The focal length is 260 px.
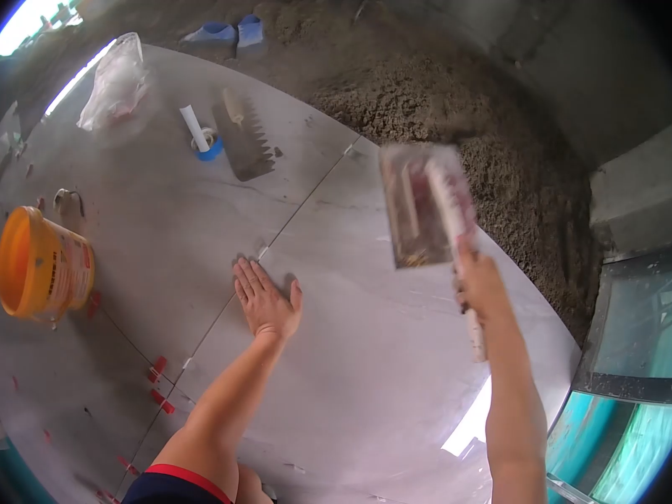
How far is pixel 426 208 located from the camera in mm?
396

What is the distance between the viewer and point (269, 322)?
0.461 m

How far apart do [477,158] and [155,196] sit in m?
0.887

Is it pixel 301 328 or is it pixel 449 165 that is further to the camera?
pixel 301 328

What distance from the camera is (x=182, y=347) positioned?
1.495ft

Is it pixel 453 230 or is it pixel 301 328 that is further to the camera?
pixel 301 328

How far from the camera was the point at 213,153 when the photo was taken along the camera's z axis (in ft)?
1.764

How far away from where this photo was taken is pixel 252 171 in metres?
0.547

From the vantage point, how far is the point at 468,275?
0.310m

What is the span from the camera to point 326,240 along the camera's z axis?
1.793ft

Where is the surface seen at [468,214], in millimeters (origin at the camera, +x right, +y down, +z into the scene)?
(231, -67, 405)

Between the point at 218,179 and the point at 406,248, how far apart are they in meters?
0.437

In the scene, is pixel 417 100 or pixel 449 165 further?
pixel 417 100

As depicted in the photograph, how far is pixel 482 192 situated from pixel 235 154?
668mm

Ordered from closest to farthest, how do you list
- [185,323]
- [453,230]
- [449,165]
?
[453,230]
[449,165]
[185,323]

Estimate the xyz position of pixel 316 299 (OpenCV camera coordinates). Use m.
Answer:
(-0.040, 0.097, 0.527)

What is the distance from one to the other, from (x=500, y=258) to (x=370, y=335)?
1.362ft

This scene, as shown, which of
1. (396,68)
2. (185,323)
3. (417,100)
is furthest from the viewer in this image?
(396,68)

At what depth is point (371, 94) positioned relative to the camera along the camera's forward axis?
2.126 feet

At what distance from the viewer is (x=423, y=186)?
39.6cm

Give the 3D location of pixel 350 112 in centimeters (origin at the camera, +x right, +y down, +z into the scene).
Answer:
(4.2, -38.2, 63.6)

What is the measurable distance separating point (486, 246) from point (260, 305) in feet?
1.834

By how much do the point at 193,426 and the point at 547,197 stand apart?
3.737ft
